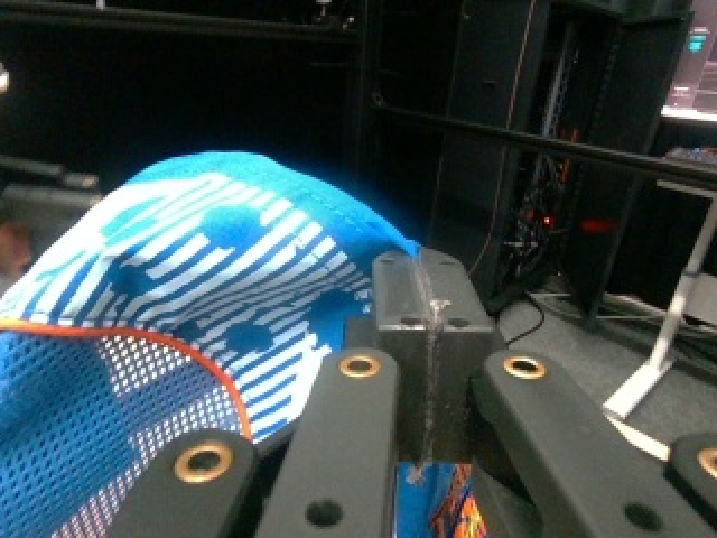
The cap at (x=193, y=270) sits 4.9 in from the camera.
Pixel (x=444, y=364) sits 3.3 in from the camera.
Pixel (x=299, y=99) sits 56.4 in from the camera.
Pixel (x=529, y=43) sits 53.0 in from the camera.
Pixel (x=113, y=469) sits 5.1 in from the camera.
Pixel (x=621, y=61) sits 67.6 in from the camera.
